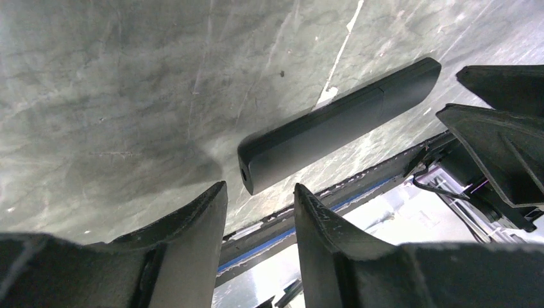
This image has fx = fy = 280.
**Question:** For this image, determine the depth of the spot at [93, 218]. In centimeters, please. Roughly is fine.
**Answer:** 12 cm

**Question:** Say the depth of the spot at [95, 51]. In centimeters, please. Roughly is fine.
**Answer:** 7 cm

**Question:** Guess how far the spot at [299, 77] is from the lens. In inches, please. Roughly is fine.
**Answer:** 5 in

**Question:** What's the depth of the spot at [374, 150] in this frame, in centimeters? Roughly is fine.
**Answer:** 27 cm

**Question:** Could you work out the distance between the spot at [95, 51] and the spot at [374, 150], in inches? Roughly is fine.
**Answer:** 10 in

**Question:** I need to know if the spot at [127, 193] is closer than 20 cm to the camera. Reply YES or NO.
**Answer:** YES

